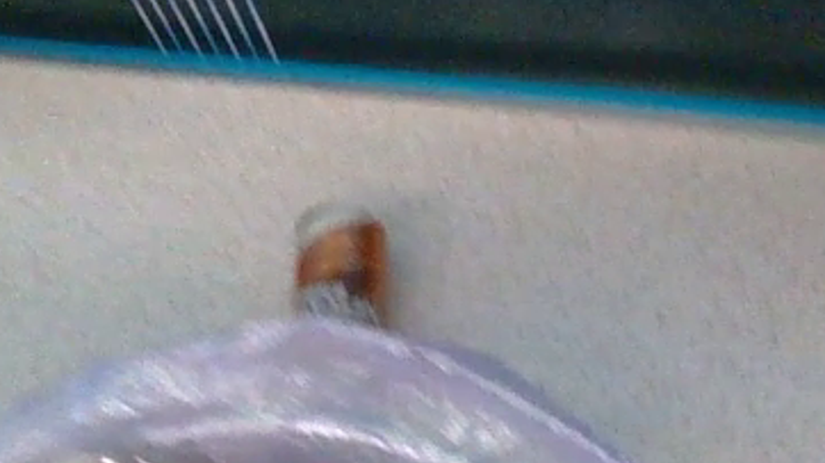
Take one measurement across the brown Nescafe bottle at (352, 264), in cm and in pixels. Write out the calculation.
Actual size ≈ 5.6 cm
Opposite edges: (297, 264), (388, 264)
Size in the image = 388 - 297 = 91 px
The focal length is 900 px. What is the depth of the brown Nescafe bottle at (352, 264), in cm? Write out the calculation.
Depth = focal length × actual size / size in the image = 900 × 5.6 / 91 = 55.4 cm
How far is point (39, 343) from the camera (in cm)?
61.9
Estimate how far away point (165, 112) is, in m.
0.721
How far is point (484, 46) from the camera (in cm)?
67.5
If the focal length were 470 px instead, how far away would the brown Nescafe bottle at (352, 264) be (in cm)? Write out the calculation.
Depth = focal length × actual size / size in the image = 470 × 5.6 / 91 = 28.9 cm
